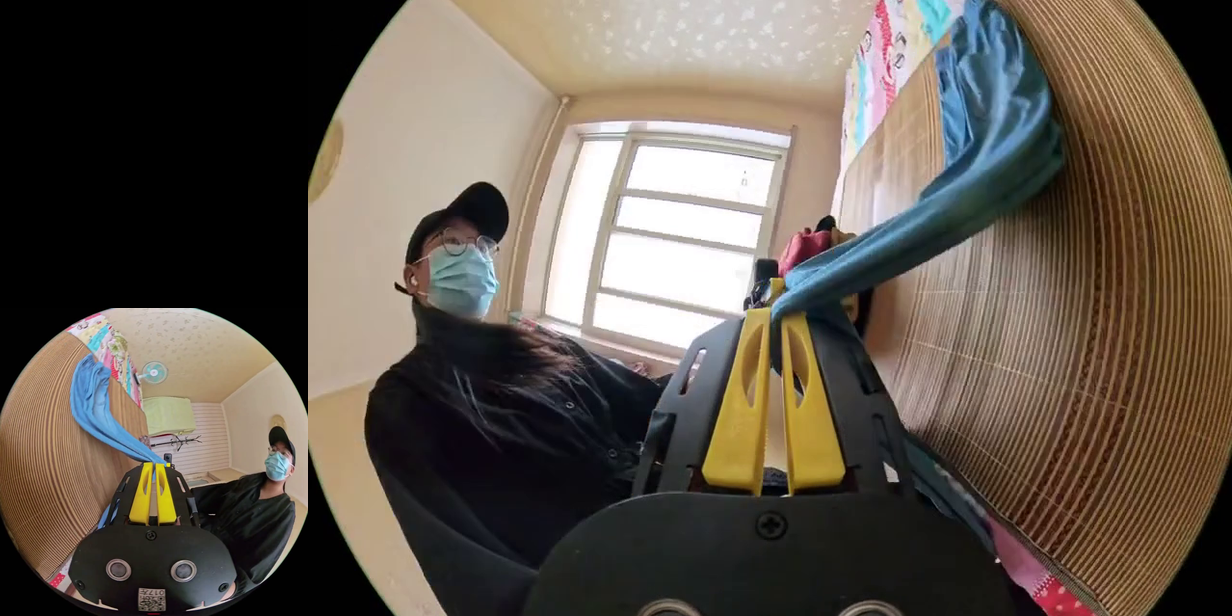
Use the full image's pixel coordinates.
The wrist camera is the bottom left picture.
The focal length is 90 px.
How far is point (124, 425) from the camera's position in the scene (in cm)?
65.1

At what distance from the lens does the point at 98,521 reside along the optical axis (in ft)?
0.797

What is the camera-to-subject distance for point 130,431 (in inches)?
29.85

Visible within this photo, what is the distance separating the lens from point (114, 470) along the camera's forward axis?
1.434ft

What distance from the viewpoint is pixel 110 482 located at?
15.01 inches
